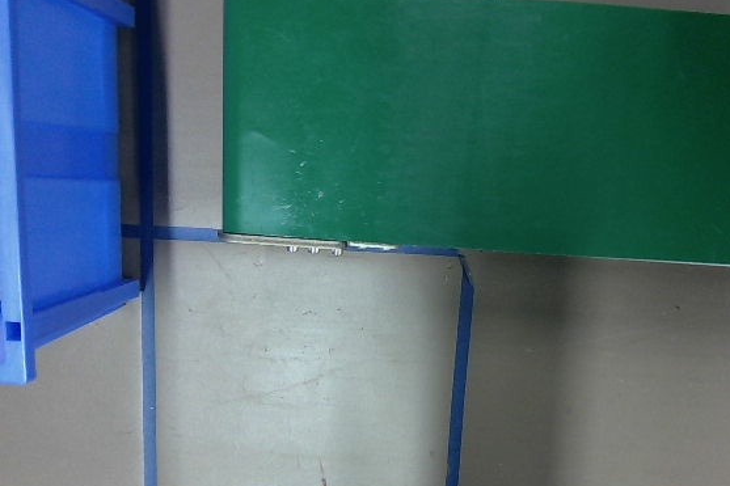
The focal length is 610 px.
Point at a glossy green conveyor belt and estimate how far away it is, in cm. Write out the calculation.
Position in the image: (423, 118)
Opposite edges: (523, 251), (540, 1)
Span in the image = sqrt((540 - 523)**2 + (251 - 1)**2) = 251 px
Real span ~ 14.9 cm
Distance from the camera = focal length * real span / span in the image = 610 * 14.9 / 251 = 36.2 cm
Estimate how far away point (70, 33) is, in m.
0.363
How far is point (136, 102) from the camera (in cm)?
43.4
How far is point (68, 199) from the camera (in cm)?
37.4
